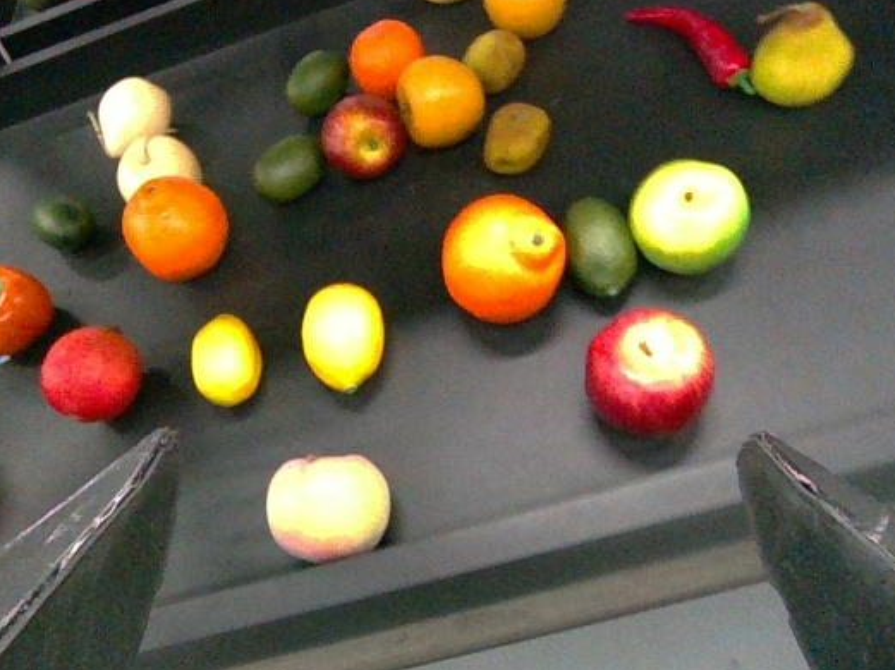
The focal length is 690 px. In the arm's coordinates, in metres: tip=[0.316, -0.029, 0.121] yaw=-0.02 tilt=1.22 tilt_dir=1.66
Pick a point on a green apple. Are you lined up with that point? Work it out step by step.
Green apple: pixel (689, 215)
Going straight down, the gripper lands: below the picture
Gap right in the picture ~ 0.126 m
Gap up in the picture ~ 0.314 m
Picture right, in the arm's axes = (cos(yaw), sin(yaw)) = (cos(-0.02), sin(-0.02)) = (1.000, -0.020)
Picture up, in the arm's axes = (-sin(yaw), cos(yaw)) = (0.020, 1.000)
Move = gap right * picture right + gap up * picture up = 0.126 * (1.000, -0.020) + 0.314 * (0.020, 1.000) = (0.132, 0.311) m
New position = tip + move = (0.316, -0.029) + (0.132, 0.311) = (0.448, 0.282) m
Distance to move = sqrt(0.132**2 + 0.311**2) = 0.338 m
Lined up (within 0.02 m)? 0.338 >= 0.02, so no
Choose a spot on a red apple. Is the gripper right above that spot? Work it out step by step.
Red apple: pixel (646, 366)
Going straight down, the gripper lands: below the picture
Gap right in the picture ~ 0.070 m
Gap up in the picture ~ 0.193 m
Picture right, in the arm's axes = (cos(yaw), sin(yaw)) = (cos(-0.02), sin(-0.02)) = (1.000, -0.020)
Picture up, in the arm's axes = (-sin(yaw), cos(yaw)) = (0.020, 1.000)
Move = gap right * picture right + gap up * picture up = 0.070 * (1.000, -0.020) + 0.193 * (0.020, 1.000) = (0.074, 0.192) m
New position = tip + move = (0.316, -0.029) + (0.074, 0.192) = (0.390, 0.163) m
Distance to move = sqrt(0.074**2 + 0.192**2) = 0.206 m
Lined up (within 0.02 m)? 0.206 >= 0.02, so no
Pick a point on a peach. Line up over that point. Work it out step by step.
Peach: pixel (330, 504)
Going straight down, the gripper lands: below the picture
Gap right in the picture ~ -0.138 m
Gap up in the picture ~ 0.129 m
Picture right, in the arm's axes = (cos(yaw), sin(yaw)) = (cos(-0.02), sin(-0.02)) = (1.000, -0.020)
Picture up, in the arm's axes = (-sin(yaw), cos(yaw)) = (0.020, 1.000)
Move = gap right * picture right + gap up * picture up = -0.138 * (1.000, -0.020) + 0.129 * (0.020, 1.000) = (-0.135, 0.132) m
New position = tip + move = (0.316, -0.029) + (-0.135, 0.132) = (0.181, 0.103) m
Distance to move = sqrt((-0.135)**2 + 0.132**2) = 0.189 m
Lined up before moving (within 0.02 m)? 0.189 >= 0.02, so no
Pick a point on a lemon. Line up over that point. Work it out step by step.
Lemon: pixel (344, 335)
Going straight down, the gripper lands: below the picture
Gap right in the picture ~ -0.137 m
Gap up in the picture ~ 0.265 m
Picture right, in the arm's axes = (cos(yaw), sin(yaw)) = (cos(-0.02), sin(-0.02)) = (1.000, -0.020)
Picture up, in the arm's axes = (-sin(yaw), cos(yaw)) = (0.020, 1.000)
Move = gap right * picture right + gap up * picture up = -0.137 * (1.000, -0.020) + 0.265 * (0.020, 1.000) = (-0.132, 0.268) m
New position = tip + move = (0.316, -0.029) + (-0.132, 0.268) = (0.184, 0.239) m
Distance to move = sqrt((-0.132)**2 + 0.268**2) = 0.299 m
Lined up before moving (within 0.02 m)? 0.299 >= 0.02, so no
